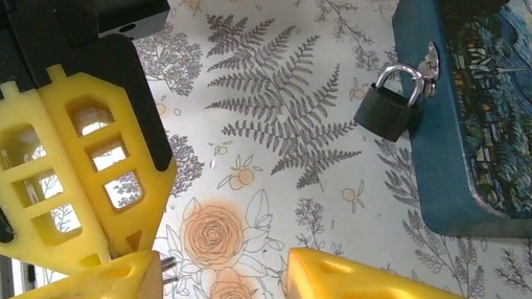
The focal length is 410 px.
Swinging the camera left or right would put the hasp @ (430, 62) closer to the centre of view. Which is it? Right.
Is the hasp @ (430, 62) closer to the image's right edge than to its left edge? Yes.
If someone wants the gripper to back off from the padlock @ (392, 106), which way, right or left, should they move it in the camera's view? Left.
